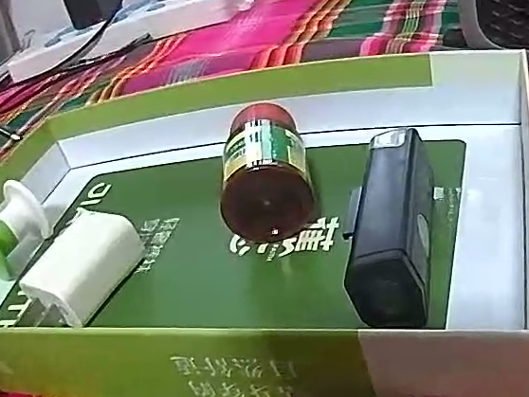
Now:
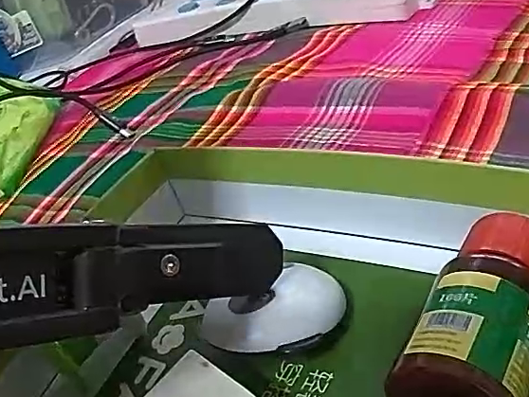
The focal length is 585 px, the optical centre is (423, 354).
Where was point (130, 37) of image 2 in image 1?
[5, 77]
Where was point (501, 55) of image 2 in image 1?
[300, 28]
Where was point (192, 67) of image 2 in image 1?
[62, 86]
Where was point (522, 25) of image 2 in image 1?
[320, 6]
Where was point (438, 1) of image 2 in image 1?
[255, 3]
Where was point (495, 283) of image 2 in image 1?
[269, 119]
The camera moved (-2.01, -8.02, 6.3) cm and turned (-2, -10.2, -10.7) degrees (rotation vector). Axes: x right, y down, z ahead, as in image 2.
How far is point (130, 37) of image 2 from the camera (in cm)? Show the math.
Match in image 1: (5, 77)
Lens distortion: too large to triangulate
Depth ≈ 45.5 cm
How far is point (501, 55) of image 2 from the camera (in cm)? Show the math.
Match in image 1: (300, 28)
Lens distortion: too large to triangulate
Depth ≈ 28.6 cm
